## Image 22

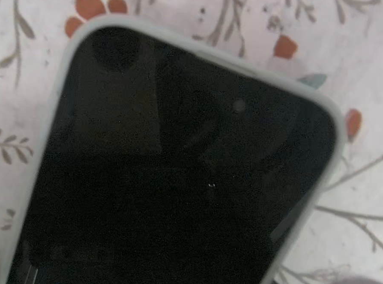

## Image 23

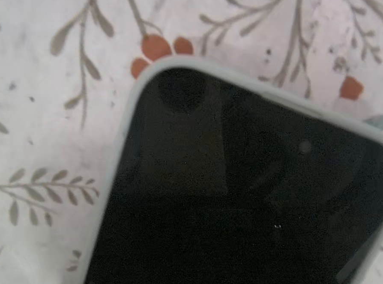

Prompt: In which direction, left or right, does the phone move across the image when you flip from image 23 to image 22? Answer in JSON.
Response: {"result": "left"}

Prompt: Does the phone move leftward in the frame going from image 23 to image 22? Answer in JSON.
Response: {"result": "yes"}

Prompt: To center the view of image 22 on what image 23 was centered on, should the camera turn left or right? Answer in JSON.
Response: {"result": "left"}

